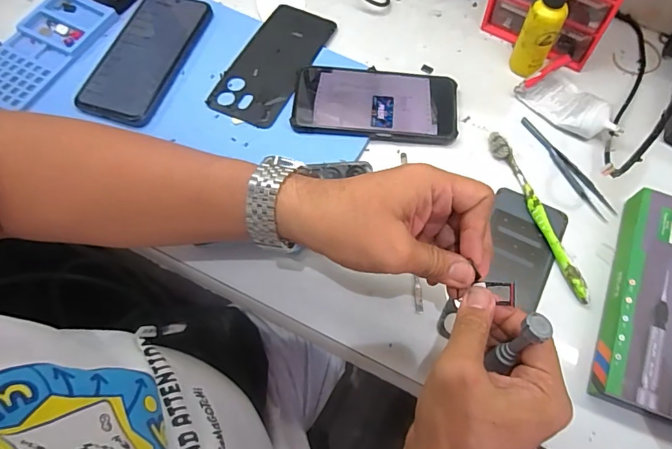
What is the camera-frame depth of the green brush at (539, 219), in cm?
41.3
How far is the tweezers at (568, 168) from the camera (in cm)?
43.7
